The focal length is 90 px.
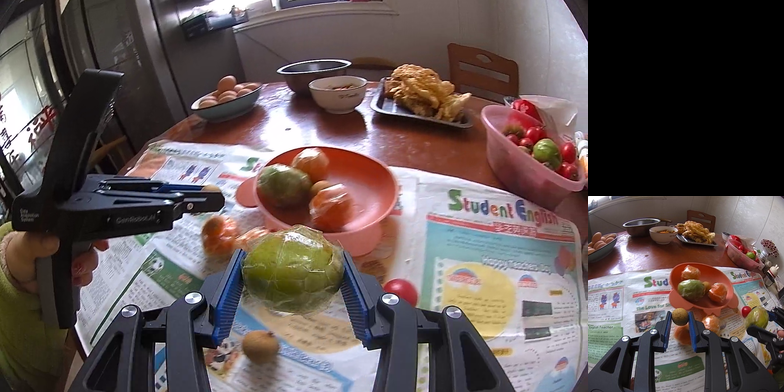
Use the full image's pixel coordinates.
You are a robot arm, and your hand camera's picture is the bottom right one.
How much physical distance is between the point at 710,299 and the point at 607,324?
223 millimetres

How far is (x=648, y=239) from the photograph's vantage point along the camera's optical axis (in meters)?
0.332

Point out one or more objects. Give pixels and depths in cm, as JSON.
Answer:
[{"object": "newspaper", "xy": [604, 304], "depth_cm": 13.9}]

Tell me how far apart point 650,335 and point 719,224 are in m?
1.314

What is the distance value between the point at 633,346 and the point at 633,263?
0.788ft

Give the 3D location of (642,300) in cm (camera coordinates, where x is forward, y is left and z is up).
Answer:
(16.7, 8.4, -1.4)

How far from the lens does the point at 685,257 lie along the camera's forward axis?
291 millimetres

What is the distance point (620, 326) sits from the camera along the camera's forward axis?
0.130 meters

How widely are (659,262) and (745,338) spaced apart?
307 millimetres

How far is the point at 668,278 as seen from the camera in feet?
0.706

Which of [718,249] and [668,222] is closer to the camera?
[718,249]

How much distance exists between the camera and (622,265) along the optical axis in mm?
215

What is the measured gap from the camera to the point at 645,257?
0.253 meters

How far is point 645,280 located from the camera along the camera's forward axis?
19.4 centimetres

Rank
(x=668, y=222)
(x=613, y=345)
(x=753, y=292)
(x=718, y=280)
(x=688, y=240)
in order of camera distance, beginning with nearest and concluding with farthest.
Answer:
(x=613, y=345) < (x=718, y=280) < (x=753, y=292) < (x=688, y=240) < (x=668, y=222)

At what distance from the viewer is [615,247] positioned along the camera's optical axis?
0.875 ft

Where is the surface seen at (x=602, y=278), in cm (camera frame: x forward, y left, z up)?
(16.3, 21.3, 3.9)

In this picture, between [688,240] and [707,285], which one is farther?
[688,240]
